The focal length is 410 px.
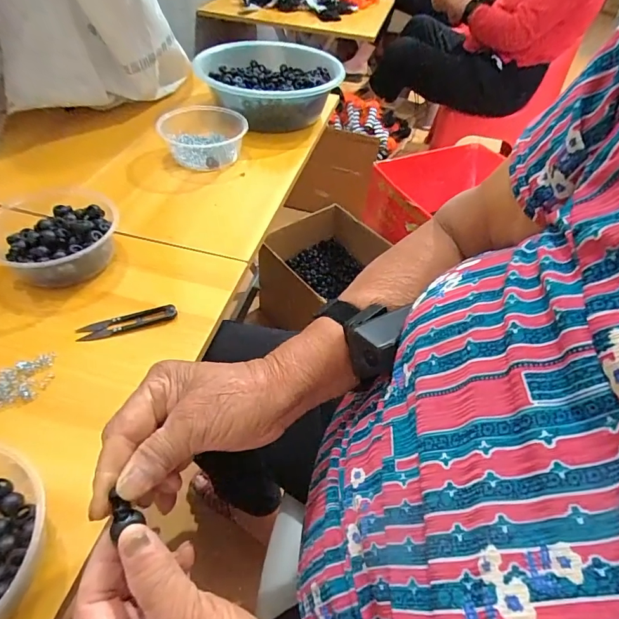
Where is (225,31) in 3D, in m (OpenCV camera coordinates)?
(-0.266, -0.881, 1.297)

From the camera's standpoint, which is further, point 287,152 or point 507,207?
point 287,152

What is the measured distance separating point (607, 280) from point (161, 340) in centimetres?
39.8

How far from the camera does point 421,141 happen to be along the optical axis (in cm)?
205.1

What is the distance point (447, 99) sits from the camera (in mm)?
1466

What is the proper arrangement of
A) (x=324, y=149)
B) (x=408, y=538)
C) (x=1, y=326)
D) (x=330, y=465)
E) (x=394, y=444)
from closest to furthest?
(x=408, y=538) → (x=394, y=444) → (x=330, y=465) → (x=1, y=326) → (x=324, y=149)

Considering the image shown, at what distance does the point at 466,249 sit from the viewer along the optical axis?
0.307 metres

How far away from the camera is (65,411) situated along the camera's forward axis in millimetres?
380

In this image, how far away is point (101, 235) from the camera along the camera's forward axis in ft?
1.584

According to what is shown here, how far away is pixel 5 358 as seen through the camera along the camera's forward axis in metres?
0.409

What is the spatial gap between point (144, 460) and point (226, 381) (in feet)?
0.206

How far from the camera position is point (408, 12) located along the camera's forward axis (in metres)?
2.085

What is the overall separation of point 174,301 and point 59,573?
0.268 meters

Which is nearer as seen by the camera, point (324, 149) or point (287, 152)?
point (287, 152)

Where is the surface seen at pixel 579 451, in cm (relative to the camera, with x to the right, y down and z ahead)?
(9.7, 5.1, 14.7)

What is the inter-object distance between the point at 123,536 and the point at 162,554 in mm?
22

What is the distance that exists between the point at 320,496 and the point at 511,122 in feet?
5.365

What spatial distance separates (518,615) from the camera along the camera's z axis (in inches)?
5.44

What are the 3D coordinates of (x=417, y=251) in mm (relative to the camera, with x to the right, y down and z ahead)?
(86, -46, 328)

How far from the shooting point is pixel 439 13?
133.3 centimetres

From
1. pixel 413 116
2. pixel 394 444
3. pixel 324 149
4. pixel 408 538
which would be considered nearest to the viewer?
pixel 408 538

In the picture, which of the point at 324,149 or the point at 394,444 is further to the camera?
the point at 324,149

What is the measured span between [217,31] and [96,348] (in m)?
1.272
